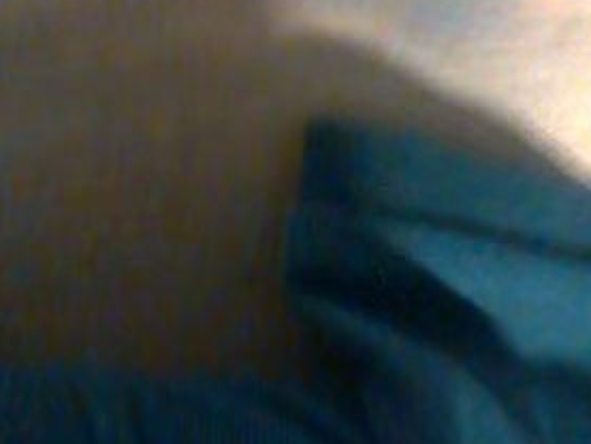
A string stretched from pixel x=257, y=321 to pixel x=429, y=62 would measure 5.6 cm.
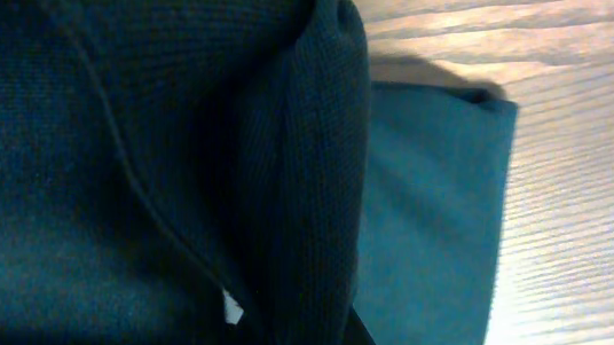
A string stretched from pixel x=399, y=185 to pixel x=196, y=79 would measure 15.5 cm.
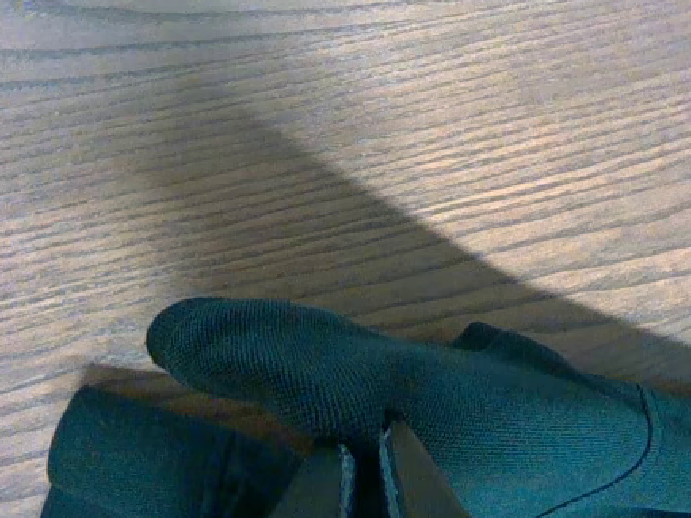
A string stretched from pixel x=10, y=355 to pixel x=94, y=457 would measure 5.9 cm.
